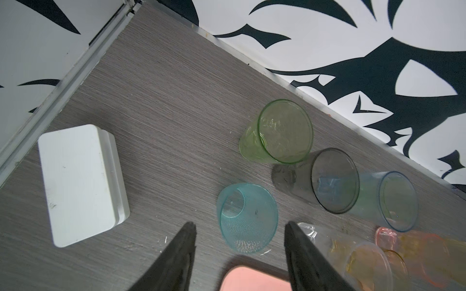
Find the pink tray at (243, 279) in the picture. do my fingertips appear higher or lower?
Higher
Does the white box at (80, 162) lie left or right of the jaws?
Left
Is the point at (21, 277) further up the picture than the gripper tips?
No
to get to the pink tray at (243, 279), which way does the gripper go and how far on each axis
1.0 cm right / 26.0 cm down / 9.6 cm forward
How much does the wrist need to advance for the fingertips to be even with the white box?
12.6 cm
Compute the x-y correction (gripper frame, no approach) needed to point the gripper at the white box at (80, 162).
21.4 cm left / 3.8 cm down
